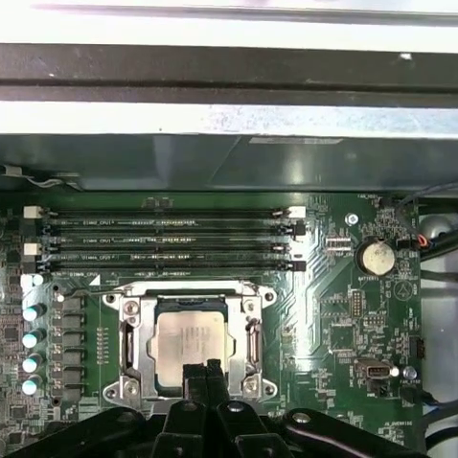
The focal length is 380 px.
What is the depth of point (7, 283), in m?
0.22
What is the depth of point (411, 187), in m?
0.22
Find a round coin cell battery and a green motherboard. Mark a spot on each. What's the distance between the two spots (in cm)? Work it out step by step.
Round coin cell battery: pixel (376, 255), depth ≈ 22.7 cm
Green motherboard: pixel (328, 313), depth ≈ 23.0 cm
Gap in the image plane ≈ 4.5 cm
Depth gap = 23.0 - 22.7 = 0.3 cm
Distance = √(gap in the image plane² + depth gap²) = √(4.5² + 0.3²) = 4.5 cm
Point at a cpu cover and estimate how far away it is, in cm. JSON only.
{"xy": [133, 319], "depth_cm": 22.1}
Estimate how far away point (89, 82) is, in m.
0.08
